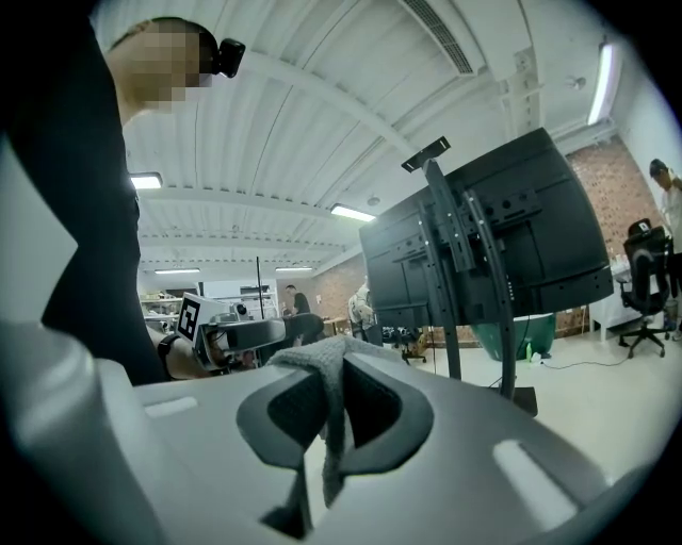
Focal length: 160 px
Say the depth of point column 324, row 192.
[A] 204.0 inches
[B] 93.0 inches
B
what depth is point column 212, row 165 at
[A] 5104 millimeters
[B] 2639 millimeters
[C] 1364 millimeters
C
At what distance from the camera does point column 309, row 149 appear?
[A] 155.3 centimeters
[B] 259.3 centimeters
A
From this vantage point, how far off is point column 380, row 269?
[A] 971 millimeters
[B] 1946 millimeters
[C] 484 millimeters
A
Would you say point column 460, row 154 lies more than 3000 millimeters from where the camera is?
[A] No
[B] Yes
A
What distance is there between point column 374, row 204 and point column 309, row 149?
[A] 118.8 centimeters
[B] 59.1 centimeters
A
